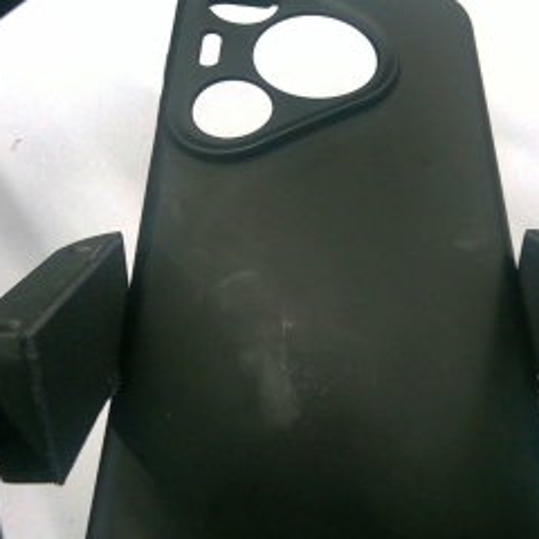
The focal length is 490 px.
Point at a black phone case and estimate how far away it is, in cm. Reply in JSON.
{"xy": [329, 414], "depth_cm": 8.1}
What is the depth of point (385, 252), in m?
0.091
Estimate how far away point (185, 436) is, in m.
0.081
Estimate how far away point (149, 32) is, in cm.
30.1
